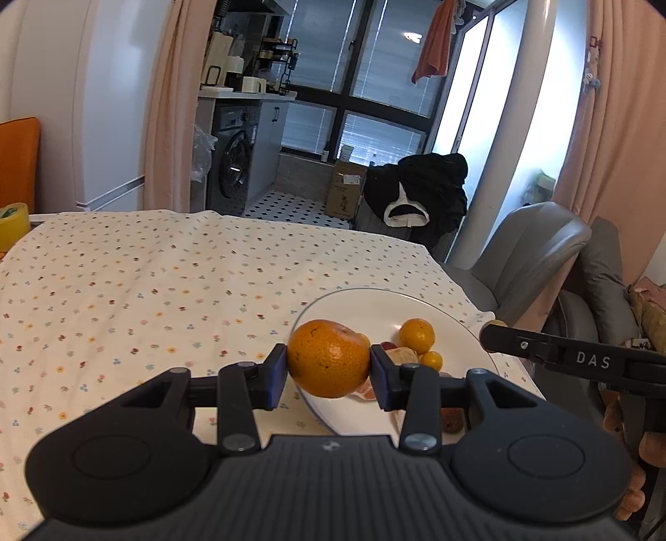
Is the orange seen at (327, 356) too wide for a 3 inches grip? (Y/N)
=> N.
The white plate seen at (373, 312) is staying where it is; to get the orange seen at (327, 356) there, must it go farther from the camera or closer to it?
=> Farther.
